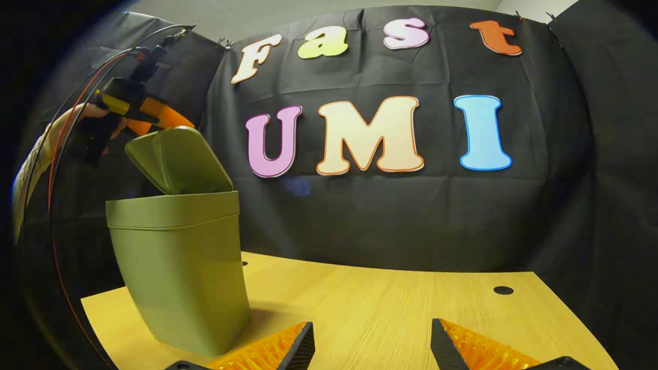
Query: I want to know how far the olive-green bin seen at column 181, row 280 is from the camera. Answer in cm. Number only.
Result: 25.8
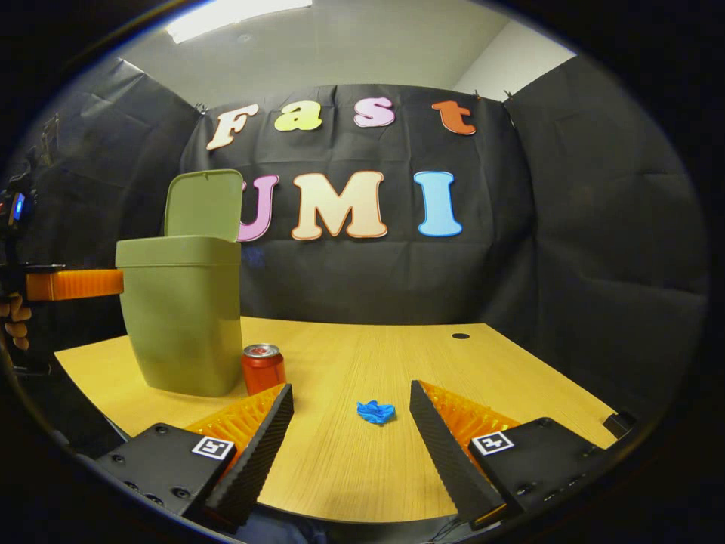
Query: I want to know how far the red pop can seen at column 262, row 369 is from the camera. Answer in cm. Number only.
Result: 27.6
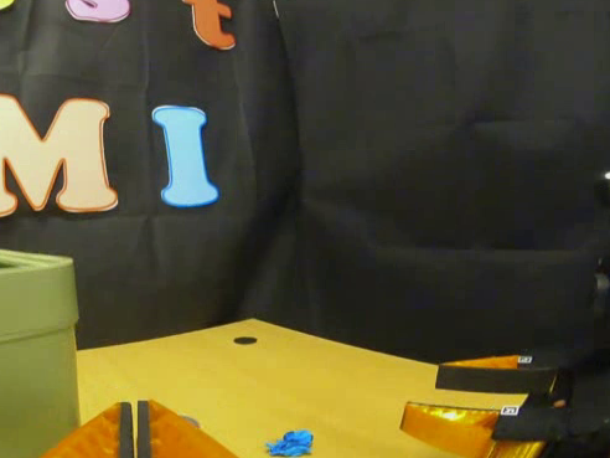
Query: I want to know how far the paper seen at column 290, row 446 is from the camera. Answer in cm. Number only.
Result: 41.3
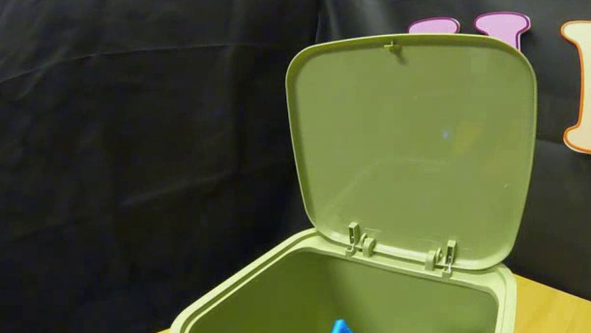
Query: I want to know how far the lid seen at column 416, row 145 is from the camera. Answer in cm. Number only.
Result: 22.1
